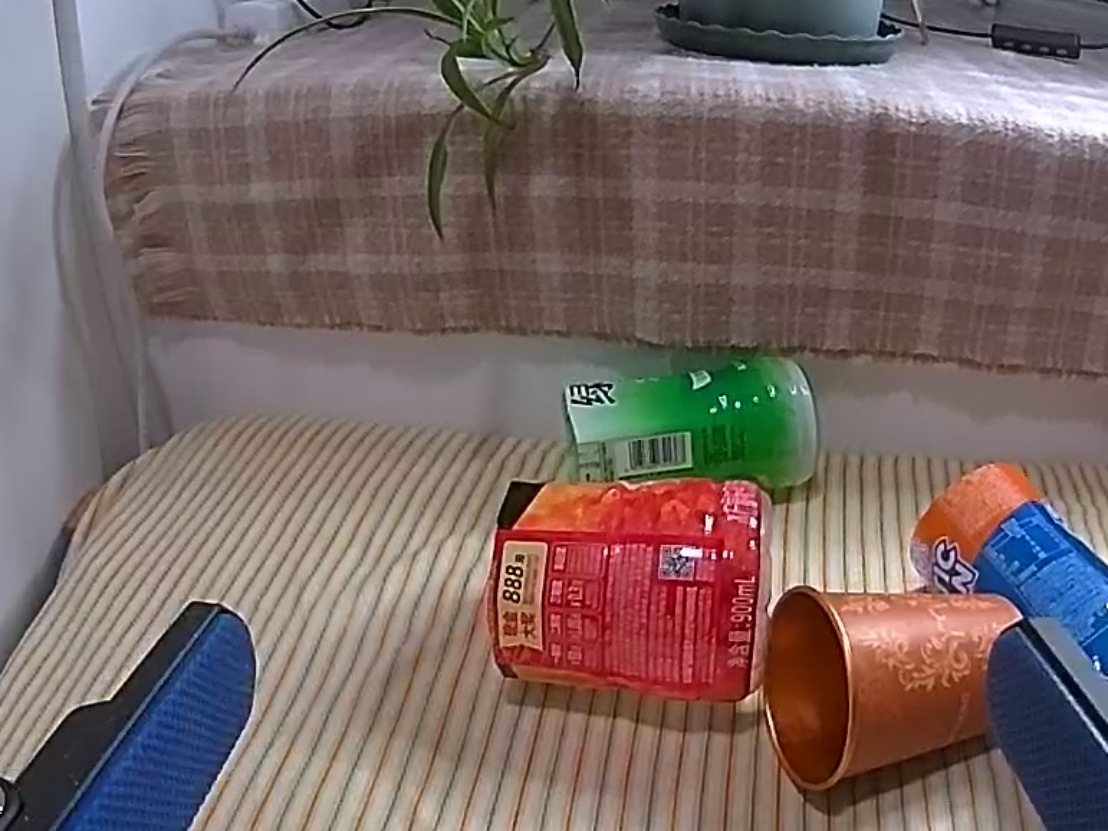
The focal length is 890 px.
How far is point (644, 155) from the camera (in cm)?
42.0
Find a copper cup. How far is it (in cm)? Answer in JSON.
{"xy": [883, 675], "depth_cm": 27.4}
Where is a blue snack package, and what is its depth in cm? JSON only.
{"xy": [1041, 581], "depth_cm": 31.7}
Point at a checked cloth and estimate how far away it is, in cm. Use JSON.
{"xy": [825, 222], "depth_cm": 42.7}
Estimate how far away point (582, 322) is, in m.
0.467
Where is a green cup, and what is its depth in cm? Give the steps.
Pixel: (703, 423)
Endpoints: (566, 424), (816, 424)
Apparent size = 816 - 566 = 250 px
True size: about 12.4 cm
Distance from the camera = focal length * true size / apparent size = 890 * 12.4 / 250 = 44.1 cm
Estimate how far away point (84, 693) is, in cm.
32.6
